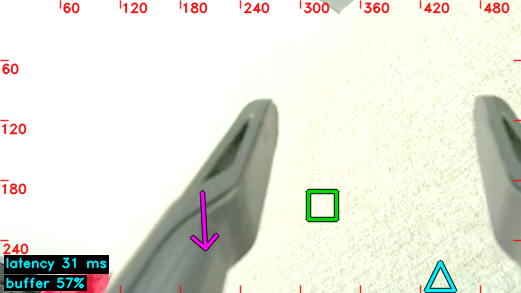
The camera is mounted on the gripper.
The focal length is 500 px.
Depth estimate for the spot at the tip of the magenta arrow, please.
3.2 inches
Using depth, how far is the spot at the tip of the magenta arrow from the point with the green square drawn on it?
8.9 inches
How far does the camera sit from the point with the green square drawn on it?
11.9 inches
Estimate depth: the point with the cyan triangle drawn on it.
8.2 inches
